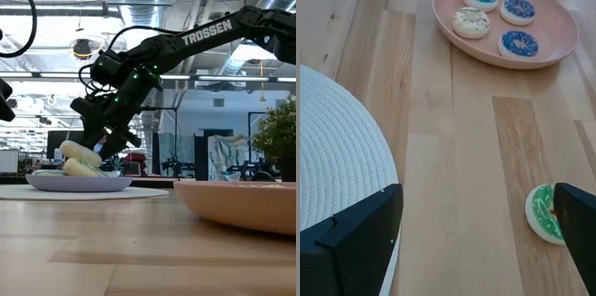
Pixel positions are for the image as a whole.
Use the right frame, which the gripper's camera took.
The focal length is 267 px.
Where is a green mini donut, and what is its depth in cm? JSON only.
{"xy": [543, 212], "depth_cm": 20.1}
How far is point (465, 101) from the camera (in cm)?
27.8
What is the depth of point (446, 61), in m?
0.31
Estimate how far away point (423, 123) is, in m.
0.25
